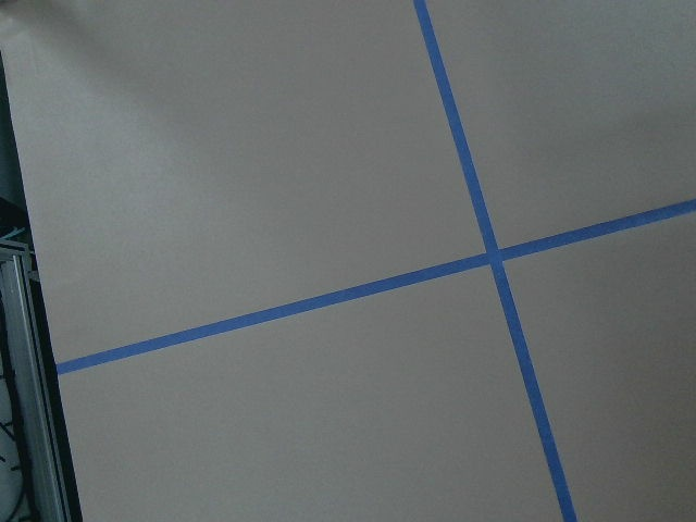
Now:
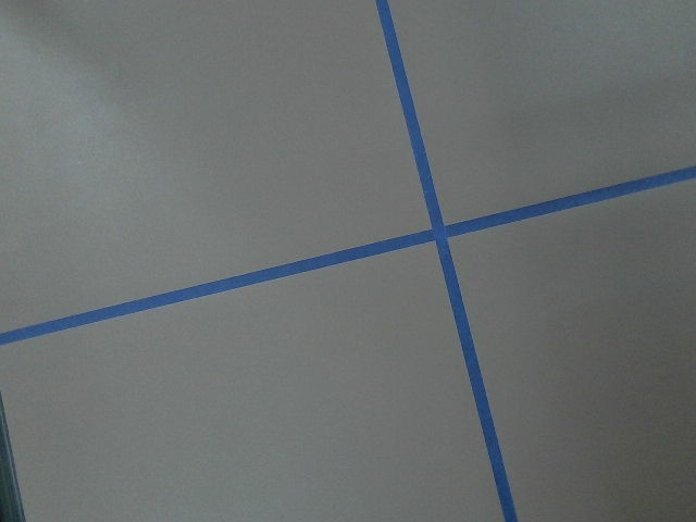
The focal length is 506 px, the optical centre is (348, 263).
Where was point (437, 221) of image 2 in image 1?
[491, 245]
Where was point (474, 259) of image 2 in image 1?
[530, 282]
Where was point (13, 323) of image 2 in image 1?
[77, 352]
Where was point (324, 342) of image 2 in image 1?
[381, 366]
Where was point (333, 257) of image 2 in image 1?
[388, 282]
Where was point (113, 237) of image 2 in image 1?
[173, 267]
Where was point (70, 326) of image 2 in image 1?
[132, 354]
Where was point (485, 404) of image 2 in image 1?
[546, 427]
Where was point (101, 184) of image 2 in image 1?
[162, 216]
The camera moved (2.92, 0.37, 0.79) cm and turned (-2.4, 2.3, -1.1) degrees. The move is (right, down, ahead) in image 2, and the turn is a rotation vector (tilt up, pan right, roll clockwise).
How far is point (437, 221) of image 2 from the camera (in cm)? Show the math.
Match in image 1: (491, 245)
Lens distortion: small
Corrected for the turn = (491, 245) rotated by (2.4, -2.3, 1.1) degrees = (470, 227)
Parallax in x = 470 − 437 = 33 px
Pixels from centre = 470 − 348 = 122 px
Depth = (focal length × move right − pixels from centre × move ahead) / parallax = (506 × 2.92 − 122 × 0.79) / 33 = (1477.52 − 96.38) / 33 = 1381.14 / 33 = 41.9 cm
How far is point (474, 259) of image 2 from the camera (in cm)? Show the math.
Match in image 1: (530, 282)
Lens distortion: small
Corrected for the turn = (530, 282) rotated by (2.4, -2.3, 1.1) degrees = (507, 264)
Parallax in x = 507 − 474 = 33 px
Pixels from centre = 507 − 348 = 159 px
Depth = (focal length × move right − pixels from centre × move ahead) / parallax = (506 × 2.92 − 159 × 0.79) / 33 = (1477.52 − 125.61) / 33 = 1351.91 / 33 = 41.0 cm
